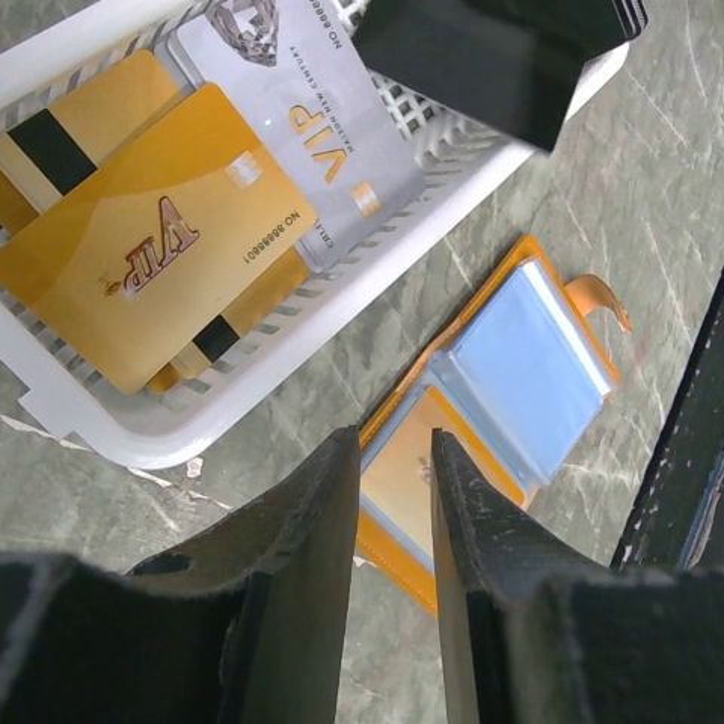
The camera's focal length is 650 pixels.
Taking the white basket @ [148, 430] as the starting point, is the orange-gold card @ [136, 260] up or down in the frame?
up
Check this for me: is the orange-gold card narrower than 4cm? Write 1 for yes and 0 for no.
0
